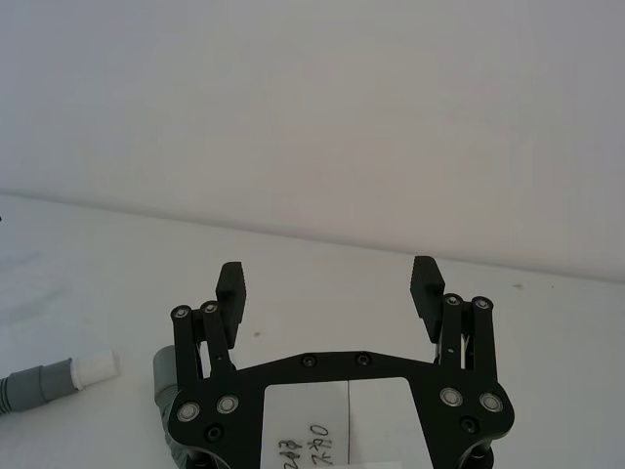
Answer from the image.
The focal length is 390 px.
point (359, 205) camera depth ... 42.4 centimetres
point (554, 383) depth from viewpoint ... 29.7 centimetres
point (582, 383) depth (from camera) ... 29.8 centimetres
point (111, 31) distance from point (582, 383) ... 52.4 centimetres
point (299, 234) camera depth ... 44.8 centimetres
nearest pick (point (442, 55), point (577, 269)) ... point (442, 55)
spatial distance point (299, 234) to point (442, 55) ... 23.3 centimetres
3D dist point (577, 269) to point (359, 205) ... 24.5 centimetres
